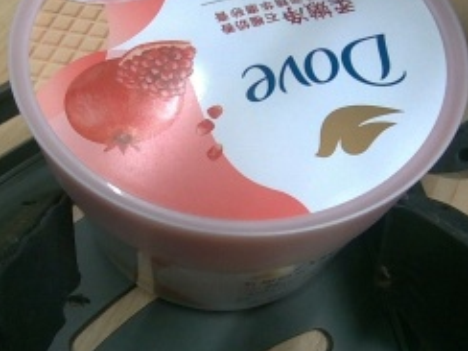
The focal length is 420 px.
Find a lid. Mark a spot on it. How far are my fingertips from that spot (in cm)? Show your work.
Where the fingertips would meet: pixel (225, 229), depth ≈ 11.4 cm
Lid: pixel (256, 100), depth ≈ 7.2 cm
Ahead = object depth - fingertip depth = 7.2 - 11.4 = -4.2 cm
Right of the fingertips ≈ 0.2 cm
Down from the fingertips ≈ -2.5 cm
Total distance = sqrt(ahead^2 + right^2 + down^2) = sqrt((-4.2)^2 + 0.2^2 + (-2.5)^2) = 4.9 cm
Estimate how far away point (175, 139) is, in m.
0.068
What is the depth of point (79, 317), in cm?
13.5
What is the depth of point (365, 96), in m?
0.074
